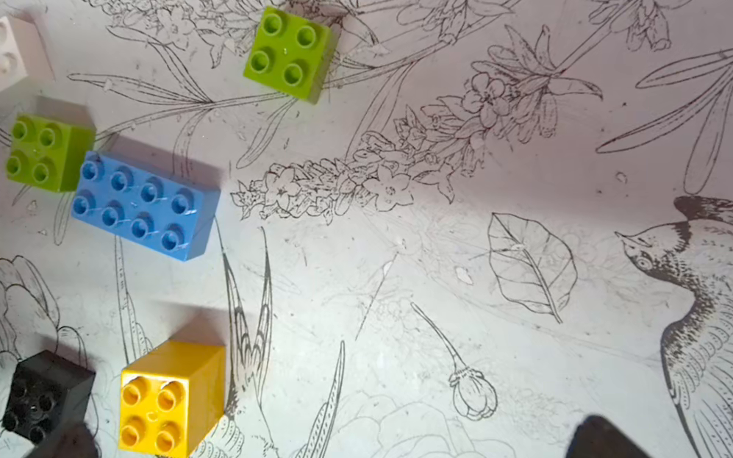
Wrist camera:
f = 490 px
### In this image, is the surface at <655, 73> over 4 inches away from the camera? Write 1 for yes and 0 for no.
1

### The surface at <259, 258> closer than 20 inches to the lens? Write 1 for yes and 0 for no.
1

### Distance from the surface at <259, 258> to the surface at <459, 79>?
4.8 inches

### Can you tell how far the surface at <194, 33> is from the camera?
9.1 inches

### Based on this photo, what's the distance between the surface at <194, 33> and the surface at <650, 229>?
8.8 inches

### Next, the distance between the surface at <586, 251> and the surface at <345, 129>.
4.5 inches

